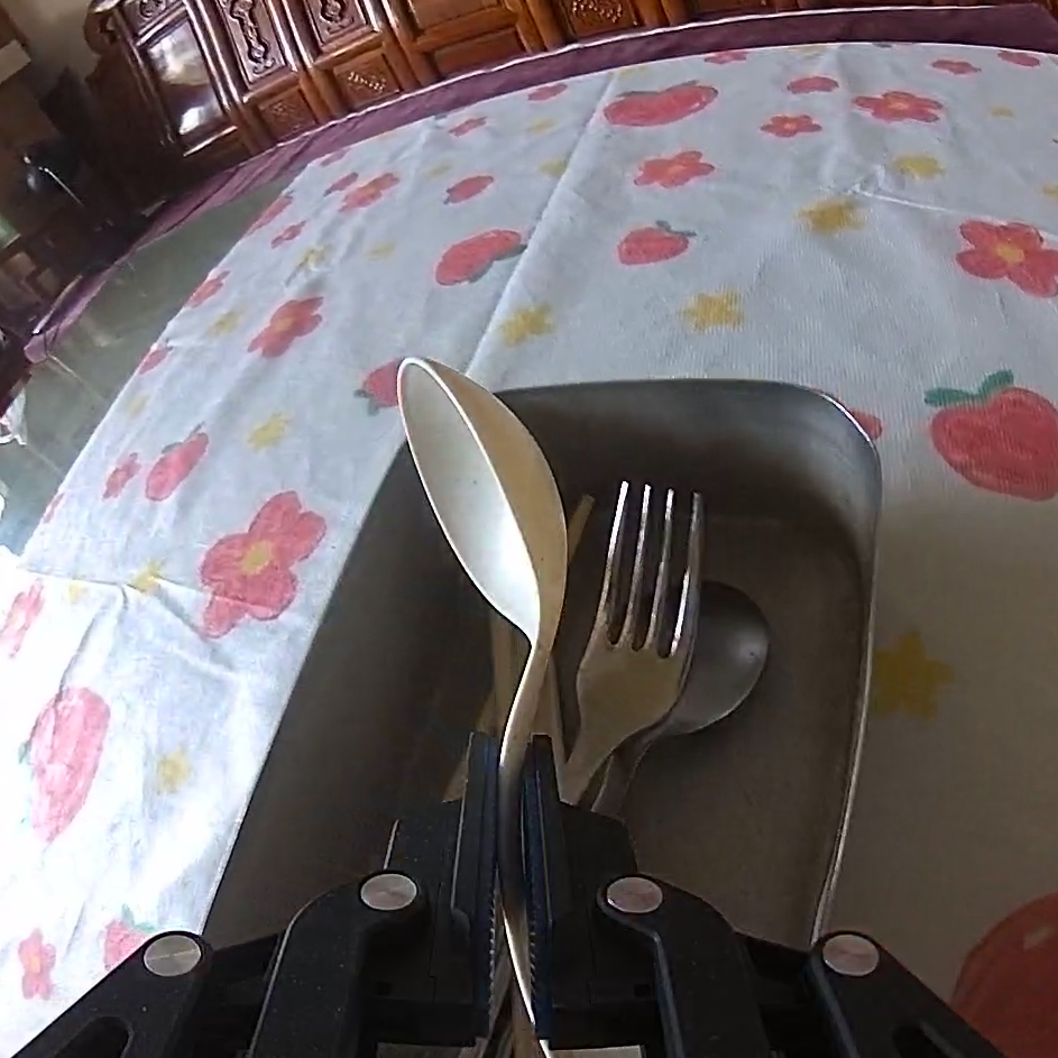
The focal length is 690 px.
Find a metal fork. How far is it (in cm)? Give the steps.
Pixel: (634, 663)
Edges: (590, 637), (688, 660)
Span in the image = √((688 - 590)² + (660 - 637)²) = 101 px
True span ≈ 2.4 cm
Depth = focal length × true span / span in the image = 690 × 2.4 / 101 = 16.4 cm
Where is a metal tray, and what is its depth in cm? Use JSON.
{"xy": [739, 810], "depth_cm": 15.4}
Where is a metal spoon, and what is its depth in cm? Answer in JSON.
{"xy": [727, 663], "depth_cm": 17.0}
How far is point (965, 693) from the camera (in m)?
0.144
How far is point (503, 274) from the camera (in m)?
0.318
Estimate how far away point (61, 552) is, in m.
0.370
